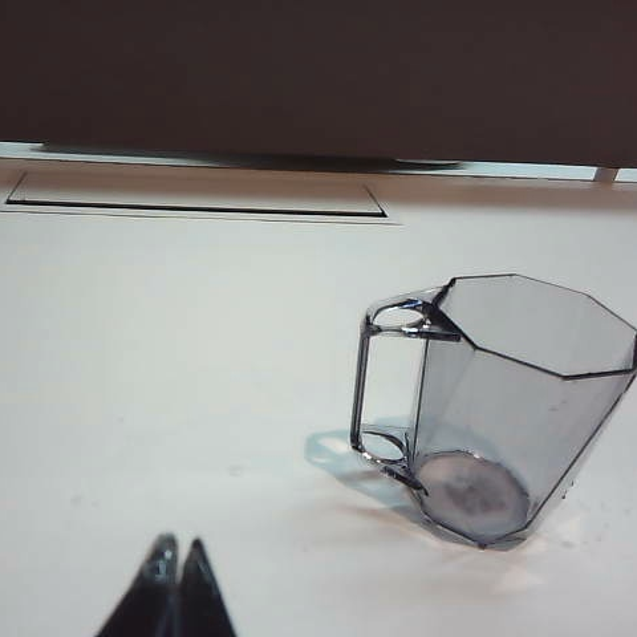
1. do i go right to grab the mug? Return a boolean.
True
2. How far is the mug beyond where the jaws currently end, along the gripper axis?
Approx. 123 millimetres.
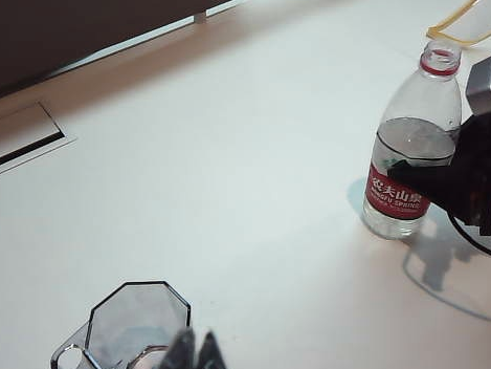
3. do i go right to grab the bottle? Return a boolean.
True
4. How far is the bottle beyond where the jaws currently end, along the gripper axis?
Approx. 319 millimetres.
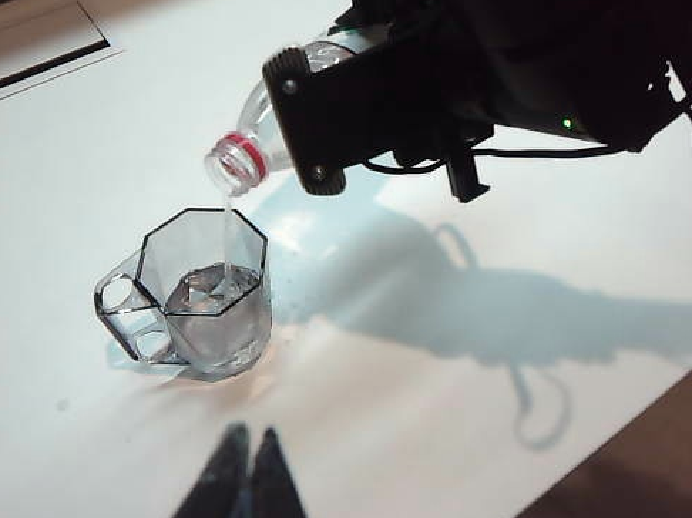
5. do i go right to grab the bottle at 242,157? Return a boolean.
False
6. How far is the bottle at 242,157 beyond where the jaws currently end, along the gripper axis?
Approx. 240 millimetres.
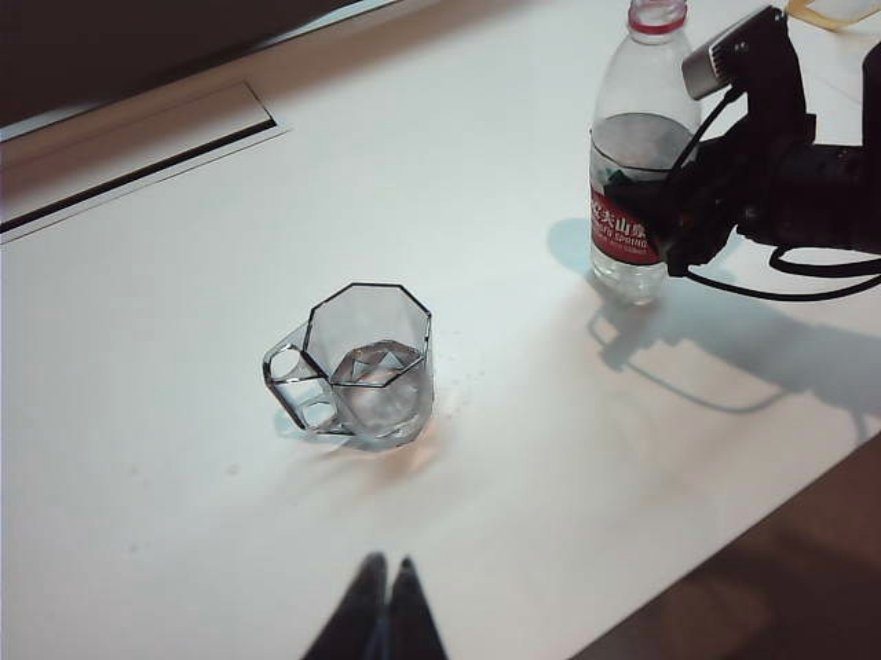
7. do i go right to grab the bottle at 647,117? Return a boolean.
True
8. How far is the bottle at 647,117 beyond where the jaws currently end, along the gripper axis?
Approx. 339 millimetres.
